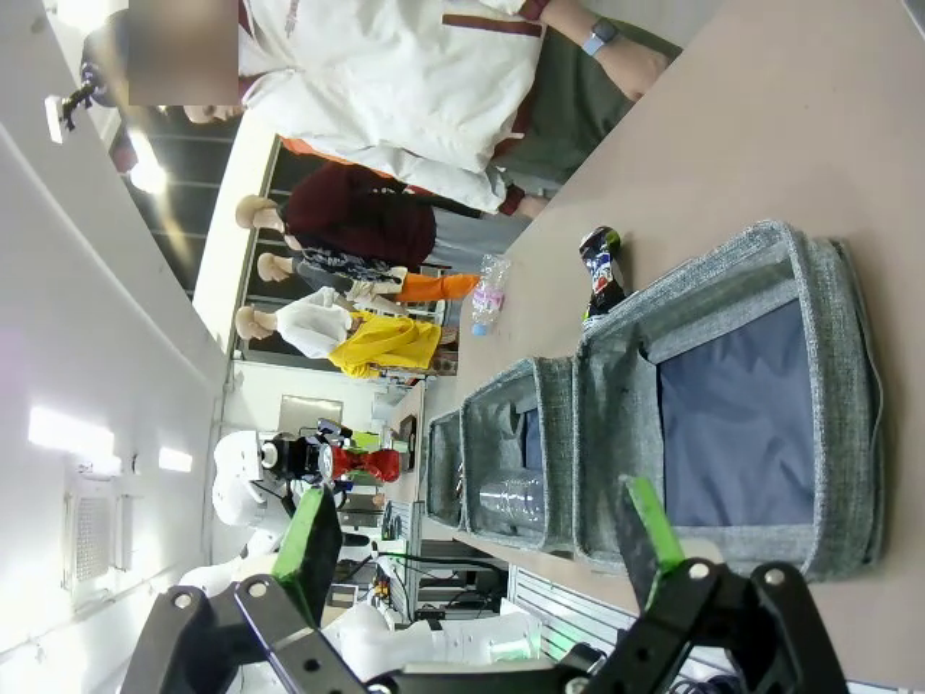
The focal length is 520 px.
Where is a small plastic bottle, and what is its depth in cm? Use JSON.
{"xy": [489, 289], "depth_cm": 102.4}
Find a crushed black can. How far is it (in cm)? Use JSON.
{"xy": [599, 249], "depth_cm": 58.3}
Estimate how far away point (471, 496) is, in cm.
79.9
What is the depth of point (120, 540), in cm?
276.9
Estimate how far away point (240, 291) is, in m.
5.578
